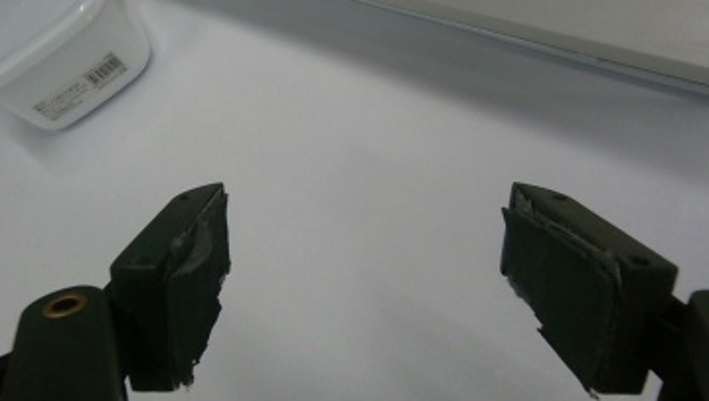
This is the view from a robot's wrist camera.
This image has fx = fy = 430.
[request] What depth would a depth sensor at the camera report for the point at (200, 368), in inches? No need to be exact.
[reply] 8 inches
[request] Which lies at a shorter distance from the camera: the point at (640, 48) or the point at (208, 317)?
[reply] the point at (208, 317)
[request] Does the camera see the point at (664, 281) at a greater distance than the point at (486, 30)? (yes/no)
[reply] no
